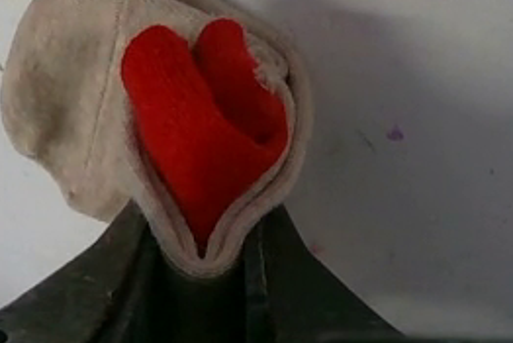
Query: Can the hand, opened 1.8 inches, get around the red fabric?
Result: yes
